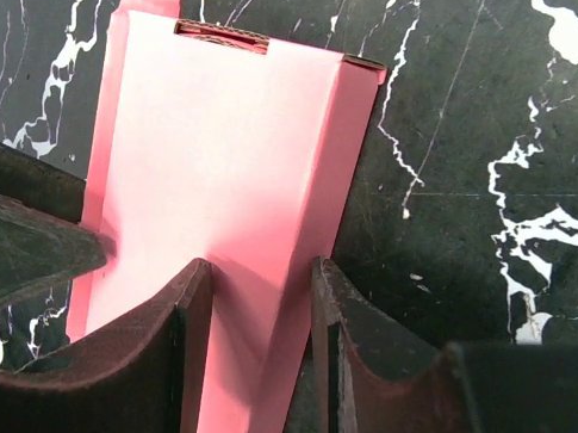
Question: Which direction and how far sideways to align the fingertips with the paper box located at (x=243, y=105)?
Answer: Left by 0.4cm

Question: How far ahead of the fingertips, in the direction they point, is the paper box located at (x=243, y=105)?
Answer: About 2.8cm

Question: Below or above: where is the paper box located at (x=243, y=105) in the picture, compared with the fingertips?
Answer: Above

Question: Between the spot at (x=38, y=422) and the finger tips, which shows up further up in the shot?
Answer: The finger tips

